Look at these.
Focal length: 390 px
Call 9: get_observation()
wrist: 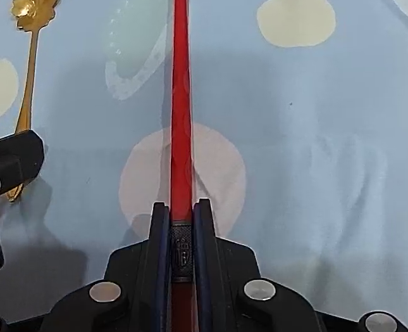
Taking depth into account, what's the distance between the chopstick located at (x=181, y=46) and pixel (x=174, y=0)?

1.2 in

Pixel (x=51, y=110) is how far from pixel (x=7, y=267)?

2.8 in

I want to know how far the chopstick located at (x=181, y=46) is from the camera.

6.1 in

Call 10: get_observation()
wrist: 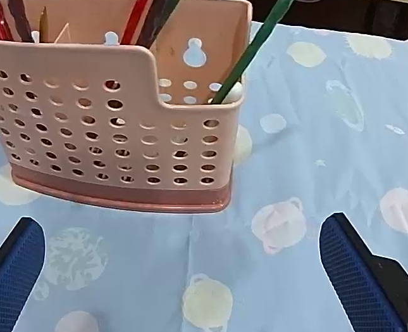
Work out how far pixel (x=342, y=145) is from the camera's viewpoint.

13.5 in

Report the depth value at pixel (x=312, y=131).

13.9 in

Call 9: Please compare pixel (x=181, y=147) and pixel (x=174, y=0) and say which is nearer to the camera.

Pixel (x=181, y=147)

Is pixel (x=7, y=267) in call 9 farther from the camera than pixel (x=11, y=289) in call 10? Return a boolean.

True

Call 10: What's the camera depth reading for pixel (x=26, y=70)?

8.3 in

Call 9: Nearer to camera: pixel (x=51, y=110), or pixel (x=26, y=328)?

Pixel (x=26, y=328)

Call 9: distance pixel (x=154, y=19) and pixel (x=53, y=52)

2.1 in

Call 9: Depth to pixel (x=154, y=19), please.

6.7 in

